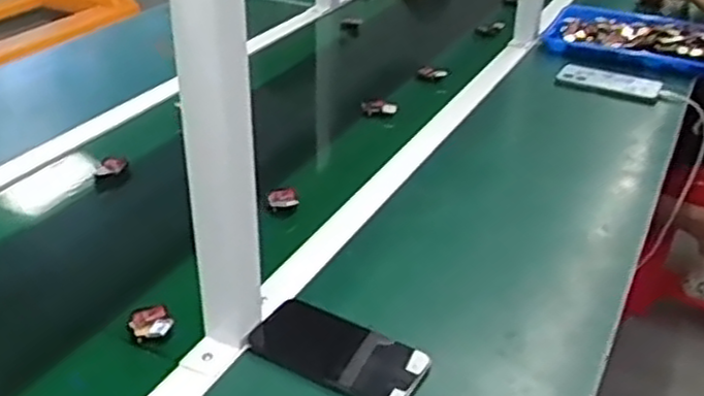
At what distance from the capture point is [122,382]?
658mm

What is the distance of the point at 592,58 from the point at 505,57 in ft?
0.463

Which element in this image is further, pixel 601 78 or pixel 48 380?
pixel 601 78

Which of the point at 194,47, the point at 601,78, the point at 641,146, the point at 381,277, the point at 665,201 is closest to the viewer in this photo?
the point at 194,47

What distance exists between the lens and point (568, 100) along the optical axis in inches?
45.35

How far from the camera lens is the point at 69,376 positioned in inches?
25.91

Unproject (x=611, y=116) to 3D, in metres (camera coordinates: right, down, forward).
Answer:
(0.386, -0.122, 1.122)

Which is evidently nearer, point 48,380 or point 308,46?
point 48,380

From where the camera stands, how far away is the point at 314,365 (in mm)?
650

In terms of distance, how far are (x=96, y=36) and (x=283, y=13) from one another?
1.523 feet

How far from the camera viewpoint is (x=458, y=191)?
903mm

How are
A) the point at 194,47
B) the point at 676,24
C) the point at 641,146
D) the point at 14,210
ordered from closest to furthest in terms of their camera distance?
the point at 194,47 → the point at 14,210 → the point at 641,146 → the point at 676,24

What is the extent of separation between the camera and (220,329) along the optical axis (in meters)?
0.676

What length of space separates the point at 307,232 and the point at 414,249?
0.142m

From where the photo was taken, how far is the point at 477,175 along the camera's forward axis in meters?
0.933

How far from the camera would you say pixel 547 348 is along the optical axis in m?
0.706

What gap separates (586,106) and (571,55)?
0.126 m

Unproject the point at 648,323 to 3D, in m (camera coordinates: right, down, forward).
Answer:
(0.650, 0.275, 1.650)

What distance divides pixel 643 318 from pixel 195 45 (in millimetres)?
1382

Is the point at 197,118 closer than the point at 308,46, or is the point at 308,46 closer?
the point at 197,118

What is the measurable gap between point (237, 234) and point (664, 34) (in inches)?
36.75

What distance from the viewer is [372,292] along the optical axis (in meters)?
0.811

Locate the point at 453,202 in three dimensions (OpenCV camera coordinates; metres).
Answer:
(0.119, 0.005, 0.885)
